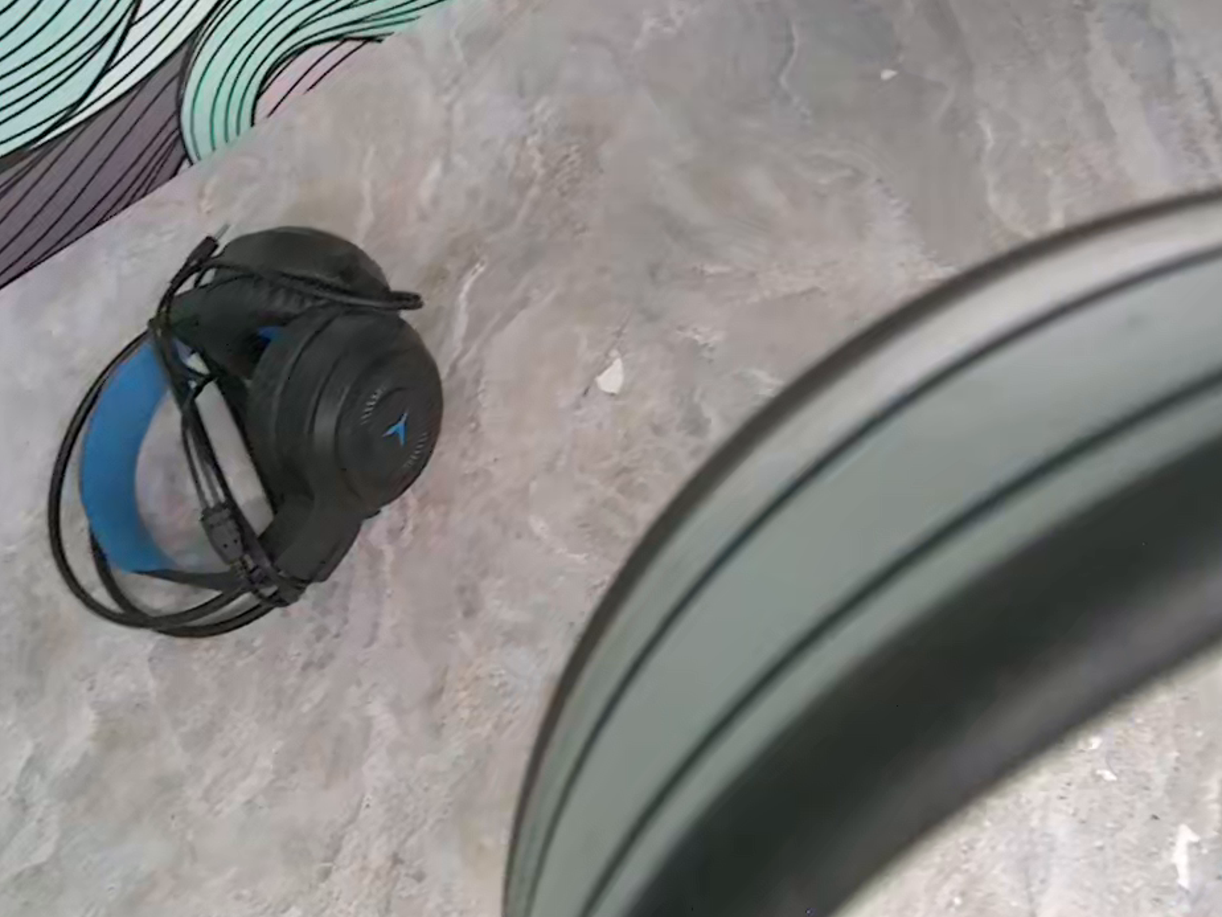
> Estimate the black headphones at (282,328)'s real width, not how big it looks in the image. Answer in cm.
Something like 24.0 cm.
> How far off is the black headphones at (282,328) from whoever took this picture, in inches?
Somewhere near 17.3 in.
